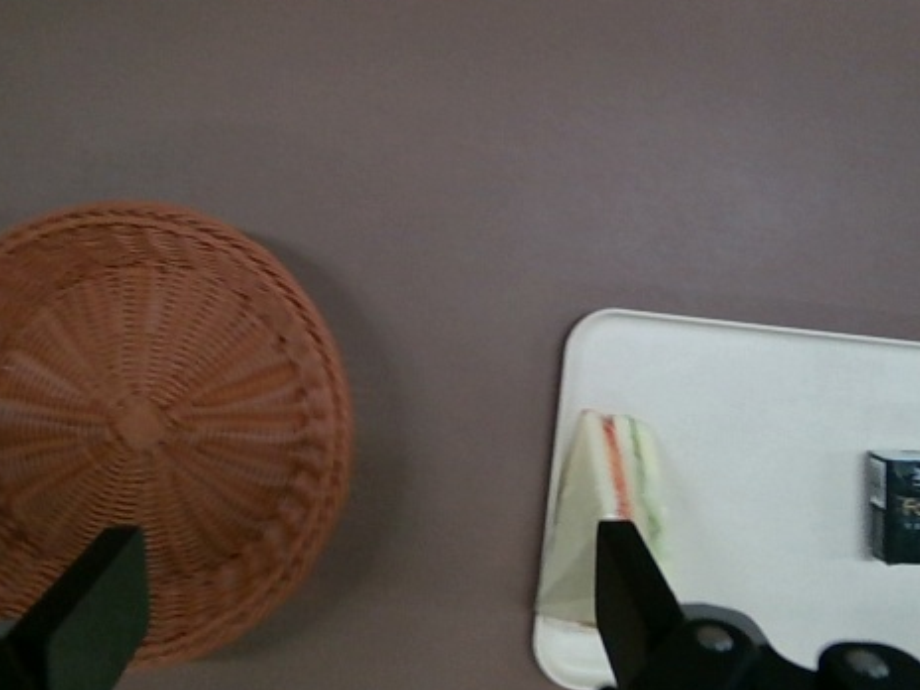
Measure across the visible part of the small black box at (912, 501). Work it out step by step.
Physical span: about 7.2 cm
Edge pixels: (912, 456), (914, 563)
Span in pixels = sqrt((914 - 912)^2 + (563 - 456)^2) = 107 px
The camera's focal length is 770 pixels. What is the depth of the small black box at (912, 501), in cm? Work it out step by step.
Depth = focal length * physical span / span in pixels = 770 * 7.2 / 107 = 51.8 cm
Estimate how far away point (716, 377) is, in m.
0.542
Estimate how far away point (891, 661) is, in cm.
9.6
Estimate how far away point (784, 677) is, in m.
0.101
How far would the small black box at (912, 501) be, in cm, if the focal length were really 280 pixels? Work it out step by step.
Depth = focal length * physical span / span in pixels = 280 * 7.2 / 107 = 18.8 cm
